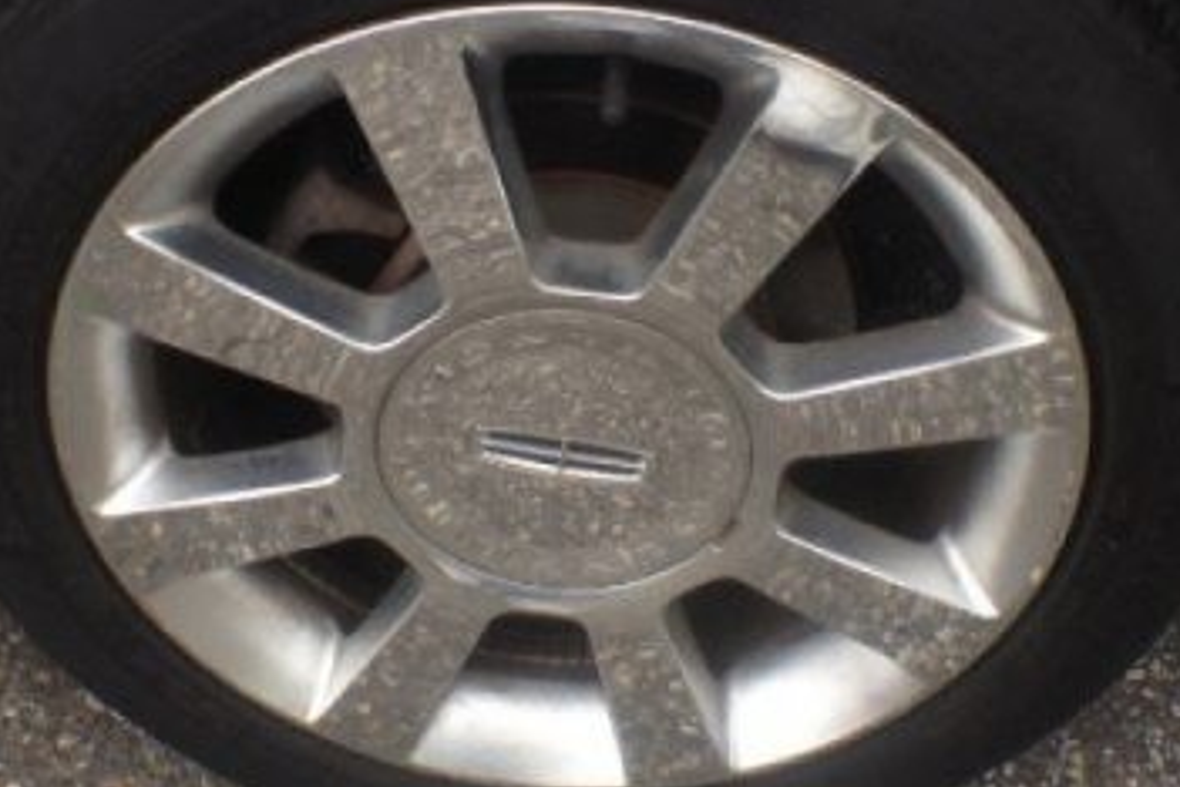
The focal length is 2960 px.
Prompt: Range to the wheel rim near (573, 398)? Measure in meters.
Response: Looks like 1.418 m.

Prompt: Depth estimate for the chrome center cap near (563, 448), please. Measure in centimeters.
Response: It's roughly 143.4 cm from the lens.

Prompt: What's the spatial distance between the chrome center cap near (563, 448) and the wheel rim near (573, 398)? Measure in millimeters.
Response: About 30 mm apart.

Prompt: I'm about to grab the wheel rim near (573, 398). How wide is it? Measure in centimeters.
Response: I'd estimate 51.2 cm.

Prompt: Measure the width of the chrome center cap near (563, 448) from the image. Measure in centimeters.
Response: It's about 18.0 cm across.

